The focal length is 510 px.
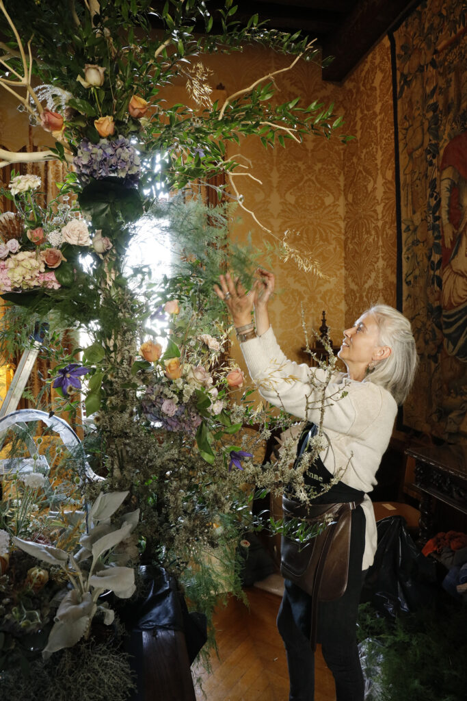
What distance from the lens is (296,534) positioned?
121 cm

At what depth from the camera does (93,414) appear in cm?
101

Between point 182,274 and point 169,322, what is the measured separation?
0.37ft

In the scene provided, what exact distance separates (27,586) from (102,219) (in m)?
0.63

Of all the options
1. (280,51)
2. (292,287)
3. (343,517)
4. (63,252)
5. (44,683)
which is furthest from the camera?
(292,287)

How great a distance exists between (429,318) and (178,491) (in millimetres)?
2578

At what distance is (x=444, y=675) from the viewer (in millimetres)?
2039

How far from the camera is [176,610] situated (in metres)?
0.96

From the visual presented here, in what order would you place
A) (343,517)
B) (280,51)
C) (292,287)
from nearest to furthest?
1. (280,51)
2. (343,517)
3. (292,287)

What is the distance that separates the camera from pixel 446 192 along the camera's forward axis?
2881mm

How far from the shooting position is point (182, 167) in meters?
1.11

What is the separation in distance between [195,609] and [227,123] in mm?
1043

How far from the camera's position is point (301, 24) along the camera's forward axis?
12.5ft

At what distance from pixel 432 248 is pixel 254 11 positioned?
2256mm

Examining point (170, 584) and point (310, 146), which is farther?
point (310, 146)

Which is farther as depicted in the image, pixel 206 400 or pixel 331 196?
pixel 331 196

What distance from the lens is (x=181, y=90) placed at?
401 centimetres

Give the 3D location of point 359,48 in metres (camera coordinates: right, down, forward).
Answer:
(0.92, -2.21, 3.76)

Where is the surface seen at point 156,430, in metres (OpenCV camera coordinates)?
(-0.15, 0.16, 1.03)

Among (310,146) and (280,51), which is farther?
(310,146)

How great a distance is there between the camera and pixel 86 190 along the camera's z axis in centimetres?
90

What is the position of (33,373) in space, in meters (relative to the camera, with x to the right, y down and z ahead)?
(-1.43, 0.16, 3.67)

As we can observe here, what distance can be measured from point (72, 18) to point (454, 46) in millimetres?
2619
